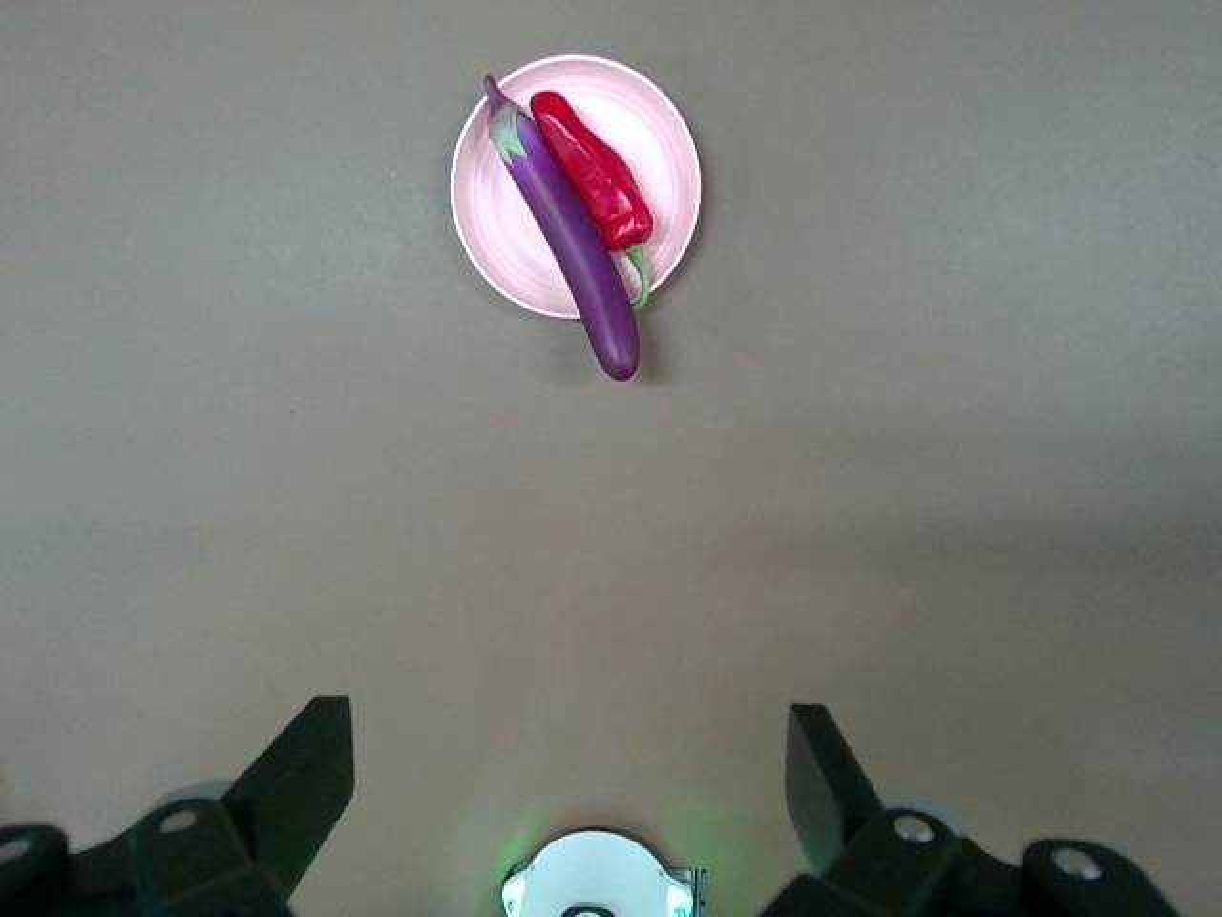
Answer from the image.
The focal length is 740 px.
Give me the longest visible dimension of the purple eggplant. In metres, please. 0.25 meters end to end.
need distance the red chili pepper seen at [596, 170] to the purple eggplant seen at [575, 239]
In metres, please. About 0.06 meters apart.
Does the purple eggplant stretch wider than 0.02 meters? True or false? true
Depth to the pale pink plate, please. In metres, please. 0.58 meters or so.
